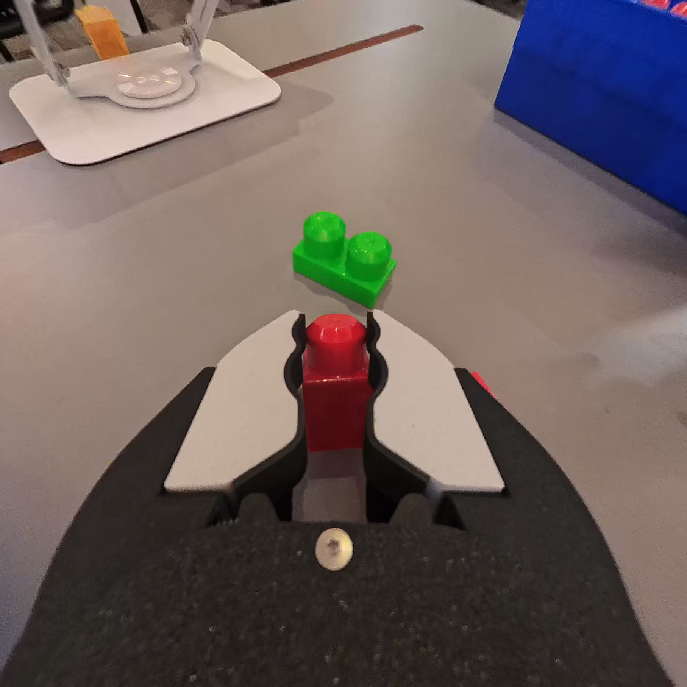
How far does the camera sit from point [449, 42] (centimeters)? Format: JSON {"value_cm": 41.1}
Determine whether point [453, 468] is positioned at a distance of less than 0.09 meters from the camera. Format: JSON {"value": true}
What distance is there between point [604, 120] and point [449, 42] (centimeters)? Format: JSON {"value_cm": 26.8}
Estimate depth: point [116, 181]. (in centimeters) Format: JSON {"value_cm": 24.4}
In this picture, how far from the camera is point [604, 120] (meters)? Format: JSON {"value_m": 0.273}
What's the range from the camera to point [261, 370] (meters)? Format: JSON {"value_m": 0.092}
